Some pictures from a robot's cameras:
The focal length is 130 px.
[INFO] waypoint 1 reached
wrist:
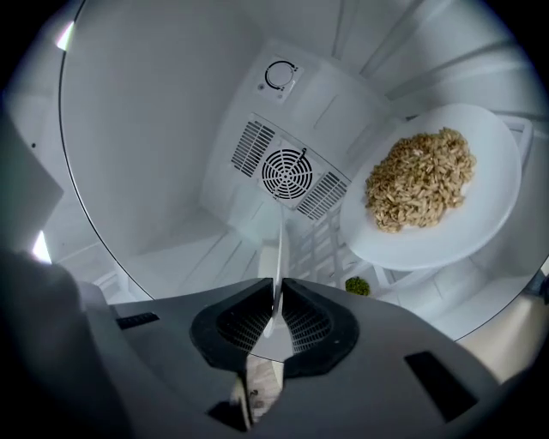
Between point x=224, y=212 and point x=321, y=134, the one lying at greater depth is point x=224, y=212.
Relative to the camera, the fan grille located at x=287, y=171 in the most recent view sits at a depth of 8 inches.
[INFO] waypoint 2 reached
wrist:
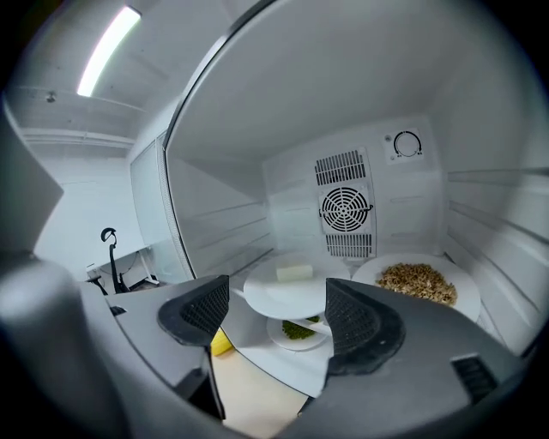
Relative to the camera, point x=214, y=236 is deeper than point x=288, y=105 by 4 inches.
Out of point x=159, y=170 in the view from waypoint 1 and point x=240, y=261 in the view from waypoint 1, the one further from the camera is point x=240, y=261 in the view from waypoint 1.
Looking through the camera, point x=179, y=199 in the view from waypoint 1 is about 8 inches away.
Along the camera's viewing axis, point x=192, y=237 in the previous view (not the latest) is 9 inches out.
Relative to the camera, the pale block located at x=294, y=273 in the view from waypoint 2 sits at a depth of 7 inches.
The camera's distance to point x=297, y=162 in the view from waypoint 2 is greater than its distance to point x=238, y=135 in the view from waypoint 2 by 4 inches.
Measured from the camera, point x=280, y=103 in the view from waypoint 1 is 6 inches away.
